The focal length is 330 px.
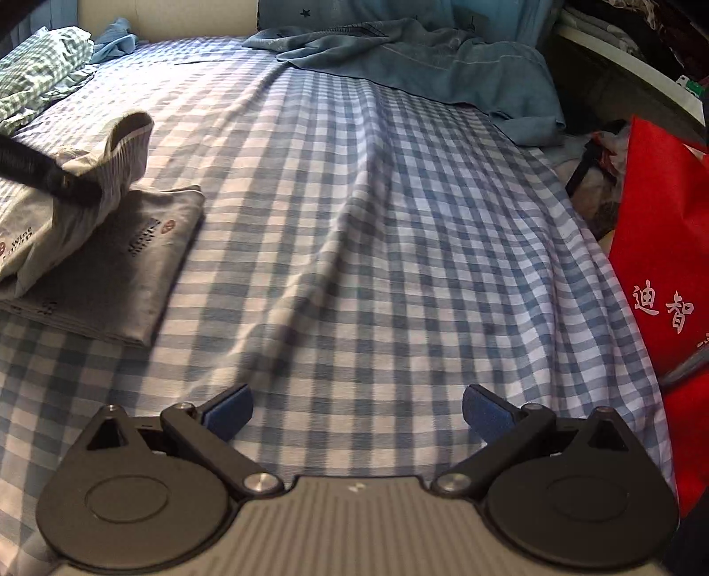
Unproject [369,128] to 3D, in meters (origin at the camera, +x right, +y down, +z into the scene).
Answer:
(0.016, -0.263, 0.429)

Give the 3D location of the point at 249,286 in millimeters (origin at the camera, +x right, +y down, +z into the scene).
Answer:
(-89, -17, 259)

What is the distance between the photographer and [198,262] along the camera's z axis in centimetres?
26.3

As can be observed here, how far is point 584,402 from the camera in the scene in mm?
259

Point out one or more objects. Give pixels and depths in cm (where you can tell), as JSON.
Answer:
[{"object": "waistband", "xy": [128, 146], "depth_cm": 18.0}, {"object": "blue checked bed sheet", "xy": [376, 230], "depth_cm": 32.5}, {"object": "grey printed pants", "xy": [111, 261], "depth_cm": 22.6}, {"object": "blue blanket", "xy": [443, 62], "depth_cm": 71.3}, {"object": "red bag", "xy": [664, 274]}]

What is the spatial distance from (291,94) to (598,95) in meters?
1.132

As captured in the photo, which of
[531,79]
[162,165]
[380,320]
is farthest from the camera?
[531,79]

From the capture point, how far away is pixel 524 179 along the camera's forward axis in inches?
19.76

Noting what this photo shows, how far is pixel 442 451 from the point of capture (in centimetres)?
21.4

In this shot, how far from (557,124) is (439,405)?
2.287 feet

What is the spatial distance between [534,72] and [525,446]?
973mm

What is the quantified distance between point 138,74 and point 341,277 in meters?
0.799

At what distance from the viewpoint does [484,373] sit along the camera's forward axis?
262mm

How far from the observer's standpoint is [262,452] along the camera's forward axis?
0.191m

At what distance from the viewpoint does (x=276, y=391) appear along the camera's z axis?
0.216 m

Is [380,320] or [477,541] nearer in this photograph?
[477,541]

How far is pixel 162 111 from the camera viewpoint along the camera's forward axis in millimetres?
407

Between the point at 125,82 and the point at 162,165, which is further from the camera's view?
the point at 125,82
